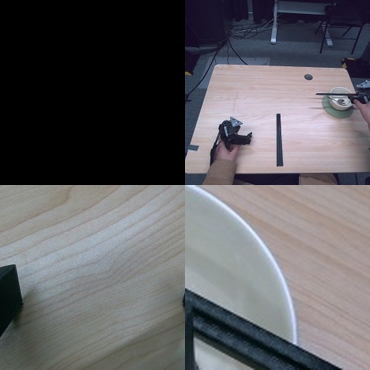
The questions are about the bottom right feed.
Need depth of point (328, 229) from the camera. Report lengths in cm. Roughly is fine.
I'd say 26 centimetres.

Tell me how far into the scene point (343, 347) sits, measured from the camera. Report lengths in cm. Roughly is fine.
It's about 21 centimetres away.

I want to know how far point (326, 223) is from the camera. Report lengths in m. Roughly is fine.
The depth is 0.26 metres.

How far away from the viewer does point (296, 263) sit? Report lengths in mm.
Approximately 233 millimetres.

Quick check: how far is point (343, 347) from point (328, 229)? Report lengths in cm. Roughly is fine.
Roughly 9 centimetres in a straight line.

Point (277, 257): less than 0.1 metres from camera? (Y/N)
N

